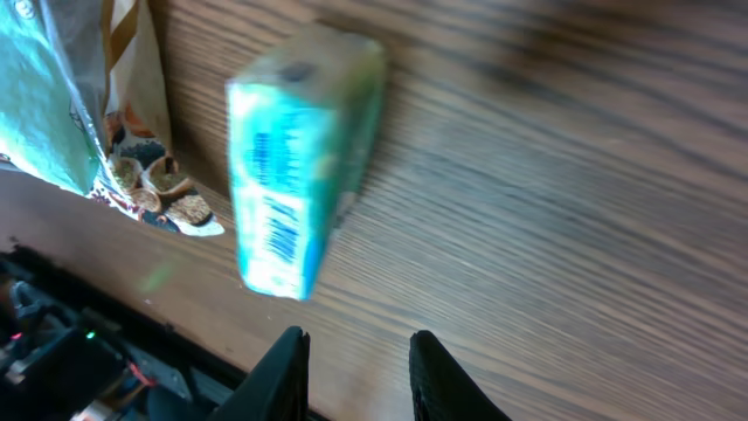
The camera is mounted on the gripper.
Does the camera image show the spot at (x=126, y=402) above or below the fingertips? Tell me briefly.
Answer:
In the camera image, the spot at (x=126, y=402) is below the fingertips.
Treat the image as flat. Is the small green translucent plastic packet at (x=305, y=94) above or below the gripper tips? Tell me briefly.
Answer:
In the image, the small green translucent plastic packet at (x=305, y=94) is above the gripper tips.
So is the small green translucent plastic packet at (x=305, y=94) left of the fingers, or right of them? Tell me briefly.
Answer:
The small green translucent plastic packet? left.
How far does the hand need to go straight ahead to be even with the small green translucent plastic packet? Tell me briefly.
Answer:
16 mm from the fingertips.
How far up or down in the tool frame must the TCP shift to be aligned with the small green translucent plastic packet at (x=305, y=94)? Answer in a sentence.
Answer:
Shift 59 mm up.
